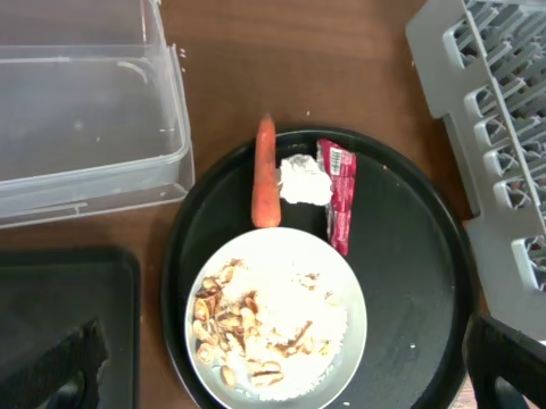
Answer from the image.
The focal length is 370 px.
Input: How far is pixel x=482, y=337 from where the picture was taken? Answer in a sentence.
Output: Pixel x=482, y=337 sits about 86 mm away.
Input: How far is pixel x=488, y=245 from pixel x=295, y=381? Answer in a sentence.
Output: That's roughly 290 mm.
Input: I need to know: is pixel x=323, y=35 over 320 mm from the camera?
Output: yes
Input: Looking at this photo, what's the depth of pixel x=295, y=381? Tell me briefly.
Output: Maybe 368 mm.
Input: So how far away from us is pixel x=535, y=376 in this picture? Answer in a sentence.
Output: I'd estimate 67 mm.
